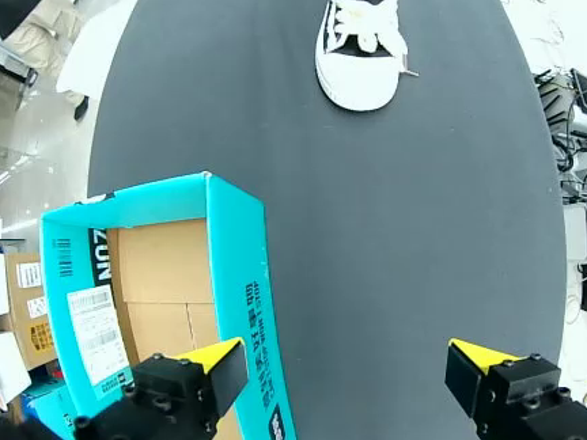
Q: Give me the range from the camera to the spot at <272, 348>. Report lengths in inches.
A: Depth: 11.2 in.
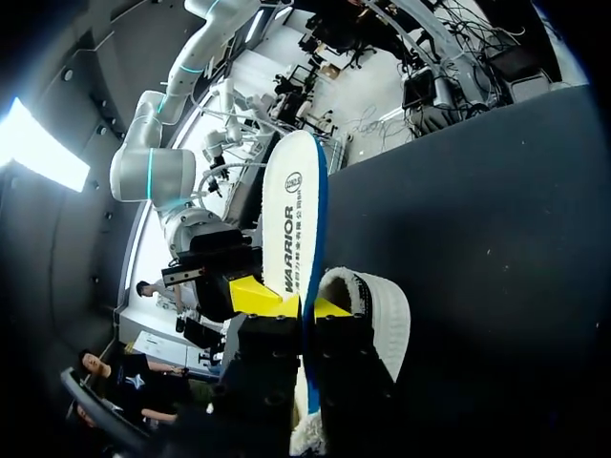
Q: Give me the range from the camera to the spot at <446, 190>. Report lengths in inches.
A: Depth: 5.4 in.
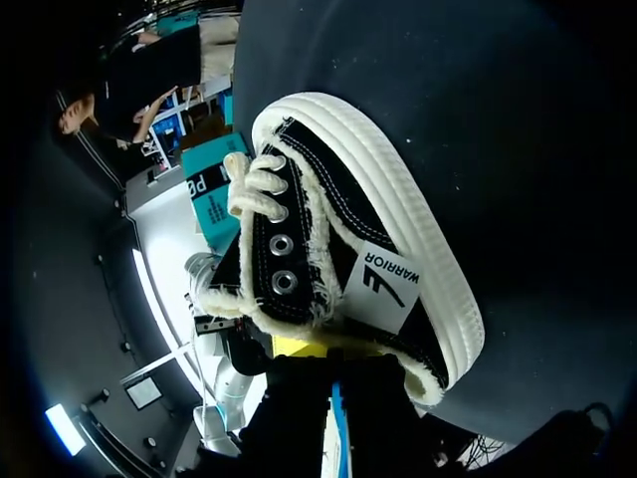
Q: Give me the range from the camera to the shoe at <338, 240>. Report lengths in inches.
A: Depth: 3.9 in.
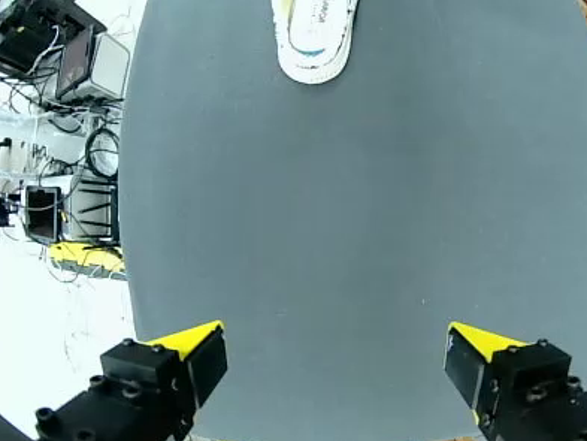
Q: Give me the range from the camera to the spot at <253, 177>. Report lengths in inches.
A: Depth: 13.3 in.
